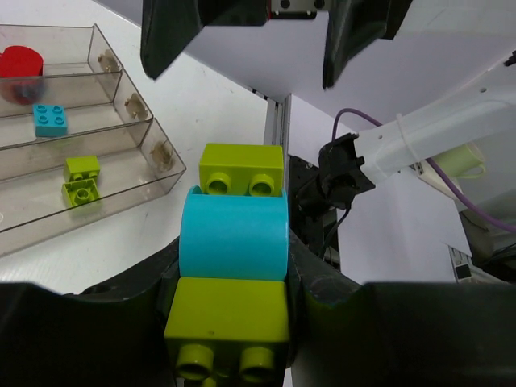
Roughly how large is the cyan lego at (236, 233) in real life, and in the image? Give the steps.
True span ≈ 3.1 cm
Edge pixels: (180, 231), (287, 236)
Span in the image = √((287 − 180)² + (236 − 231)²) = 107 px
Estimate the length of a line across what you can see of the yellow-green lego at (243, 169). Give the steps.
True span ≈ 3.1 cm
Edge pixels: (199, 168), (283, 171)
Span in the image = √((283 − 199)² + (171 − 168)²) = 84 px
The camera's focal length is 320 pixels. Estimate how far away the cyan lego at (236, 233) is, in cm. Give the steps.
Depth = focal length × true span ÷ span in the image = 320 × 3.1 ÷ 107 = 9.3 cm
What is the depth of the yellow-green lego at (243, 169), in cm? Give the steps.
Depth = focal length × true span ÷ span in the image = 320 × 3.1 ÷ 84 = 11.8 cm
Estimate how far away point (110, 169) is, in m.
0.404
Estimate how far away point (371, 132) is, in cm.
43.5
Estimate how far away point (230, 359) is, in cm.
8.1
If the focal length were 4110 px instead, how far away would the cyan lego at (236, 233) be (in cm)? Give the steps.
Depth = focal length × true span ÷ span in the image = 4110 × 3.1 ÷ 107 = 119.1 cm
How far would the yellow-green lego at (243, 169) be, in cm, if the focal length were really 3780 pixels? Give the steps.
Depth = focal length × true span ÷ span in the image = 3780 × 3.1 ÷ 84 = 139.5 cm
